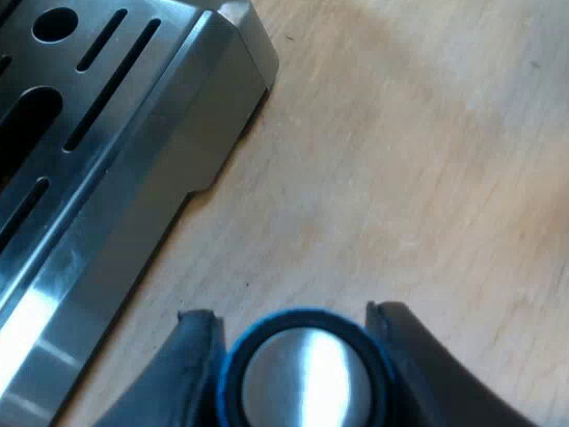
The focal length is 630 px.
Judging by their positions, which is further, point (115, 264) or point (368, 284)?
point (368, 284)

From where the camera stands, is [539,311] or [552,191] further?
[552,191]

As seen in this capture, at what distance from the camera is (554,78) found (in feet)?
0.956

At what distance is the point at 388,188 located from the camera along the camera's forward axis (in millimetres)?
272

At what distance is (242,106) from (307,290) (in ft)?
0.273

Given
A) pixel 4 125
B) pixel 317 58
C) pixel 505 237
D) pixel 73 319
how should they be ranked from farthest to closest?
pixel 317 58 → pixel 505 237 → pixel 4 125 → pixel 73 319

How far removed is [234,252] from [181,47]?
8.5 centimetres

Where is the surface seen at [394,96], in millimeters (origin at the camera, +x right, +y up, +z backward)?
(51, 55, -295)

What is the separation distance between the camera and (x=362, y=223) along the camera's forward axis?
0.265m

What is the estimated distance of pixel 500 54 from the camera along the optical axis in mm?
301

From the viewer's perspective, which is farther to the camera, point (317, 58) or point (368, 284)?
point (317, 58)

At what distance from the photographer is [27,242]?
8.24 inches

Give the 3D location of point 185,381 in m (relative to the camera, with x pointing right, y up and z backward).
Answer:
(-0.014, -0.024, -0.089)

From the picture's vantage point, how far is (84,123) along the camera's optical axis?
23.2 cm

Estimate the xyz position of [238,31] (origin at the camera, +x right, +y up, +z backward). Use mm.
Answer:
(-19, 74, -256)

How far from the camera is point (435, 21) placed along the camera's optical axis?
314 millimetres

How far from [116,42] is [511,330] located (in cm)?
18.8

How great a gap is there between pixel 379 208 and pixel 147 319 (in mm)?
106

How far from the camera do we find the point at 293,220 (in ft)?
0.882

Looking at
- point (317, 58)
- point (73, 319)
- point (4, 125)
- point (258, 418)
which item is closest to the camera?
point (258, 418)

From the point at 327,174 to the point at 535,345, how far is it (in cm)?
10.8

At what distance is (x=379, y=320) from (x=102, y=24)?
0.196 metres

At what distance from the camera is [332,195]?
27.3 centimetres
